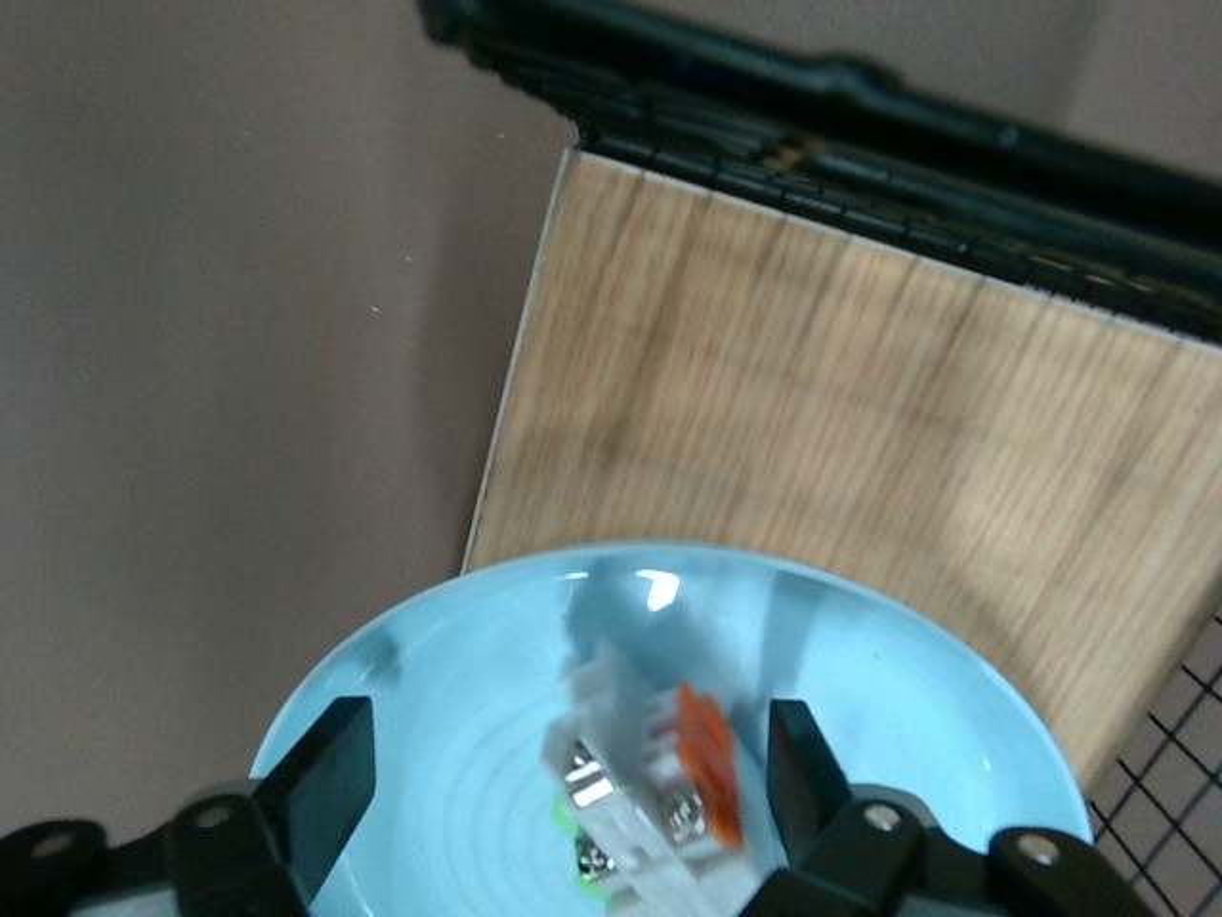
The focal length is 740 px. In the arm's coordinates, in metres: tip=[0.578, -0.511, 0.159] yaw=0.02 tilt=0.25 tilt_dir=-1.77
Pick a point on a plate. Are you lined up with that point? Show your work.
Plate: at (440, 669)
Spot straight below the gripper: (570, 746)
Gap right in the image ≈ -0.028 m
Gap up in the image ≈ 0.019 m
Image right, in the arm's axes = (cos(yaw), sin(yaw)) = (cos(0.02), sin(0.02)) = (1.000, 0.020)
Image up, in the arm's axes = (-sin(yaw), cos(yaw)) = (-0.020, 1.000)
Move = gap right × image right + gap up × image up = -0.028 × (1.000, 0.020) + 0.019 × (-0.020, 1.000) = (-0.028, 0.018) m
New position = tip + move = (0.578, -0.511) + (-0.028, 0.018) = (0.550, -0.493) m
Length of the move = √((-0.028)² + 0.018²) = 0.033 m
Lined up (within 0.02 m)? 0.033 ≥ 0.02, so no
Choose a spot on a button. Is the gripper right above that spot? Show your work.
Button: at (638, 795)
Spot straight below the gripper: (570, 746)
Gap right in the image ≈ 0.016 m
Gap up in the image ≈ 0.005 m, ignoring height (the point only appears below the landing spot because of the viewpoint)
Image right, in the arm's axes = (cos(yaw), sin(yaw)) = (cos(0.02), sin(0.02)) = (1.000, 0.020)
Image up, in the arm's axes = (-sin(yaw), cos(yaw)) = (-0.020, 1.000)
Move = gap right × image right + gap up × image up = 0.016 × (1.000, 0.020) + 0.005 × (-0.020, 1.000) = (0.016, 0.005) m
New position = tip + move = (0.578, -0.511) + (0.016, 0.005) = (0.594, -0.506) m
Length of the move = √(0.016² + 0.005²) = 0.017 m
Lined up (within 0.02 m)? 0.017 < 0.02, so yes
